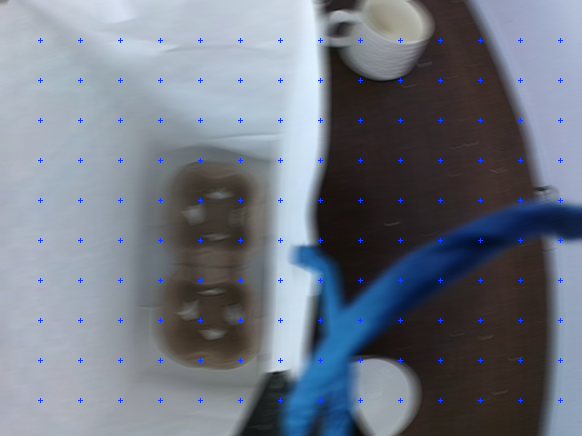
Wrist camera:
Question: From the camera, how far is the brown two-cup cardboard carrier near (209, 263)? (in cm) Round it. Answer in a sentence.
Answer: The brown two-cup cardboard carrier near (209, 263) sits about 31 cm away.

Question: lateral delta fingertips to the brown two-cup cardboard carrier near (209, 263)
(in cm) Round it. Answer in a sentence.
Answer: I'd say 9 cm left.

